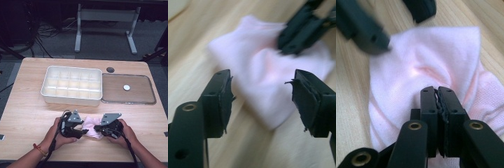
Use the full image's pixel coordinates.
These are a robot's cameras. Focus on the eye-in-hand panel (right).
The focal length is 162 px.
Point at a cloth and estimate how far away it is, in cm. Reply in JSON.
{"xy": [425, 63], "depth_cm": 10.7}
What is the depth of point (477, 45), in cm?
9.8
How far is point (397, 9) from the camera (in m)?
0.163
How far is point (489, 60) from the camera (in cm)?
14.2
